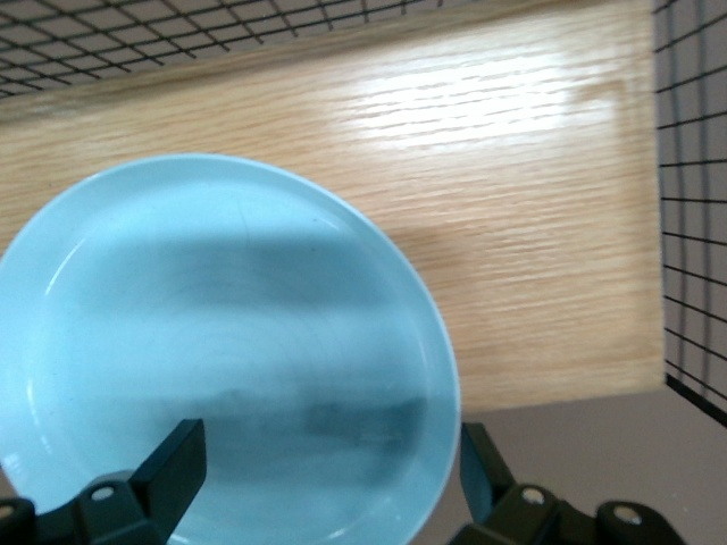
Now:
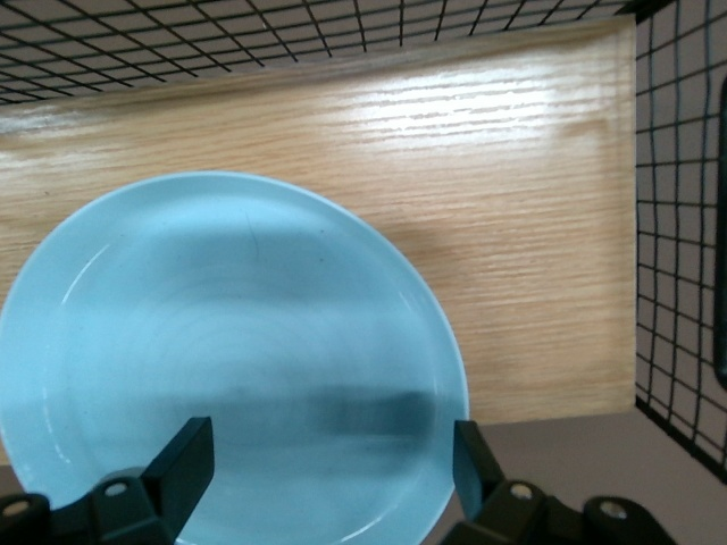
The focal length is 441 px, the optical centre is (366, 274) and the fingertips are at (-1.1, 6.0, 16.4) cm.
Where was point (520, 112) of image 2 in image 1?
[531, 78]
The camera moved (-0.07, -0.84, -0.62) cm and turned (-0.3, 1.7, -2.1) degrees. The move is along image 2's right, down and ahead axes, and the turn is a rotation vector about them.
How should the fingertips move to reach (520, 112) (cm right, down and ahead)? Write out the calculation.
In image 1: (531, 78)
Lens distortion: small
With the camera's turn undone = (531, 78) rotated by (0.3, -1.7, 2.1) degrees = (524, 83)
Disparity in y = 83 - 112 = -29 px
Pixels from centre = 83 - 274 = -191 px
Depth = (focal length * move down - pixels from centre * move ahead) / disparity = (441 * (-0.84) - (-191) * (-0.62)) / (-29) = (-370.44 - 118.42) / (-29) = -488.86 / (-29) = 16.9 cm
Right of the camera = (x - centre x) * depth / focal length = (520 - 366) * 16.9 / 441 = 5.9 cm
Down from the camera = (y - centre y) * depth / focal length = (112 - 274) * 16.9 / 441 = -6.2 cm
From the fingertips = (right, down, depth) - fingertips = (5.9, -6.2, 16.9) - (-1.1, 6.0, 16.4) = (7.0, -12.2, 0.5) cm
Between the fingers? no
